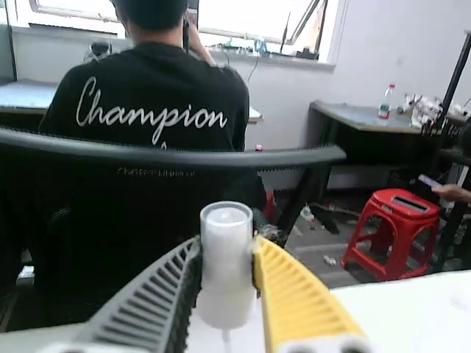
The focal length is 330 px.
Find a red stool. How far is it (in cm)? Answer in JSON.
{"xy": [397, 221], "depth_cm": 152.4}
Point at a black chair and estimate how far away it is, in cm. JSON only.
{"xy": [148, 157], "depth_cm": 37.7}
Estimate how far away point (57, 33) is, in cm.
163.9
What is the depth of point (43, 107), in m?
1.21
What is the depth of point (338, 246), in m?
1.83
